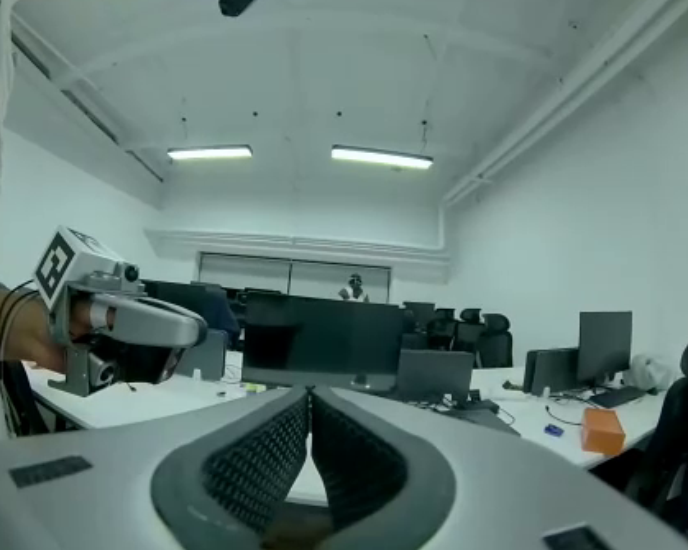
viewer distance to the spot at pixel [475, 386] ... 133.6 cm
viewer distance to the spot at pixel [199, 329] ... 18.1 cm
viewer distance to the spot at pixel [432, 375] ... 109.5 cm
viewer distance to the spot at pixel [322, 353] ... 92.9 cm
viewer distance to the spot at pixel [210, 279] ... 424.2 cm
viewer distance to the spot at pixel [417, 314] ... 400.0 cm
